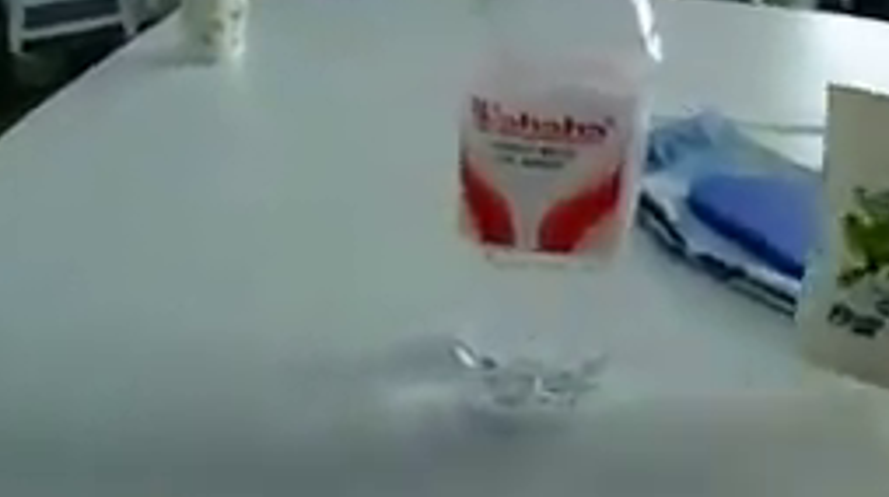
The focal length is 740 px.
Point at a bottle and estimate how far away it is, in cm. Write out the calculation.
Location: (551, 131)
Endpoints: (464, 112), (645, 135)
Apparent size = sqrt((645 - 464)^2 + (135 - 112)^2) = 182 px
Physical size: about 4.9 cm
Distance from the camera = focal length * physical size / apparent size = 740 * 4.9 / 182 = 19.9 cm
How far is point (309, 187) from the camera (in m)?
0.383
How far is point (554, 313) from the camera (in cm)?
22.0
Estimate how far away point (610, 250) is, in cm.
21.3
